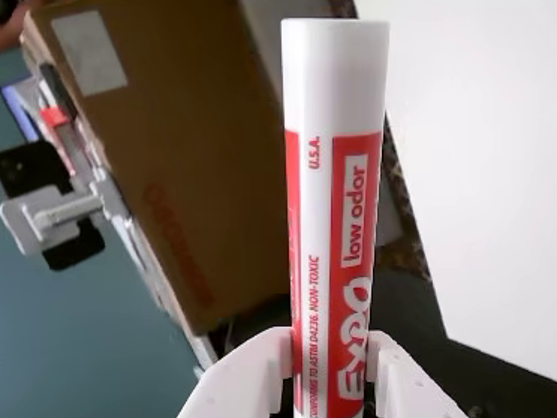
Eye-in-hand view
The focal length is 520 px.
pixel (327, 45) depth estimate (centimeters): 11
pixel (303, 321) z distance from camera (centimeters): 14
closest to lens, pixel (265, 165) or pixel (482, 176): pixel (482, 176)
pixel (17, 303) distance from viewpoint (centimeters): 320
